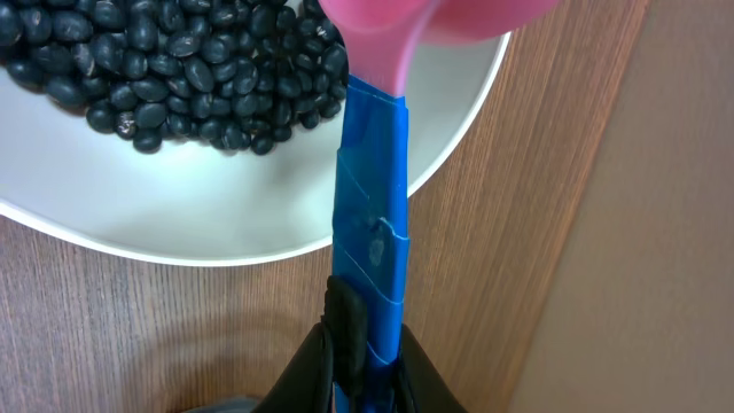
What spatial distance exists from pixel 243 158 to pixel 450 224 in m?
0.189

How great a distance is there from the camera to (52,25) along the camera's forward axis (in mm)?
104

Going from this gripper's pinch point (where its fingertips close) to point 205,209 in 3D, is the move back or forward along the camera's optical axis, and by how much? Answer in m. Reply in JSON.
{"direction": "forward", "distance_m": 0.030}

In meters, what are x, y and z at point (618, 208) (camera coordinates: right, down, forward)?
(0.234, 0.002, 0.338)

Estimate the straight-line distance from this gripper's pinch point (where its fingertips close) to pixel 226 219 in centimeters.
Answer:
6.1

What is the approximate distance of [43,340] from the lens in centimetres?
19.3

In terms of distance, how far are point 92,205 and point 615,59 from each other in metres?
0.375

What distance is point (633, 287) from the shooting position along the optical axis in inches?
13.01

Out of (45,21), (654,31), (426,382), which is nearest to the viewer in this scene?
(426,382)

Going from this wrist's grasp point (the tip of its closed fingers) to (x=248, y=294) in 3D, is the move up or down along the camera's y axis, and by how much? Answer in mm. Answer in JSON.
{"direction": "down", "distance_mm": 22}

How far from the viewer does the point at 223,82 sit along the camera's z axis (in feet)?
0.442

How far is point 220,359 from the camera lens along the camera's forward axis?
24.8 cm

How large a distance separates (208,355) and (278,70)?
0.626 ft

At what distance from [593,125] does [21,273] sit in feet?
1.361

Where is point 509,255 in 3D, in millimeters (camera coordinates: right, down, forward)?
(137, 46, 347)

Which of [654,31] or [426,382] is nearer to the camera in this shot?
[426,382]

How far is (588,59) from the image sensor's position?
29.6 cm

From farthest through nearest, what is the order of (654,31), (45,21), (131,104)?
(654,31)
(131,104)
(45,21)

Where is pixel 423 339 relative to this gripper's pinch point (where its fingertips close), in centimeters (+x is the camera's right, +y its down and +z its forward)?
(5.5, 8.6, 24.2)

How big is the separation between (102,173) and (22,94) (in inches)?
1.13

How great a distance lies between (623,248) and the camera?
0.336 meters

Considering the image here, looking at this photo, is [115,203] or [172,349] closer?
[115,203]

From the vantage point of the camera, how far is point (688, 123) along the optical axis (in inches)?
11.33

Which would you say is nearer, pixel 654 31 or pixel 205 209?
pixel 205 209

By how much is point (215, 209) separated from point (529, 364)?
439 mm

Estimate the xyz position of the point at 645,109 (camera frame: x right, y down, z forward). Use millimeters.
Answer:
(240, -82, 314)

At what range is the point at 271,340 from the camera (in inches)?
10.24
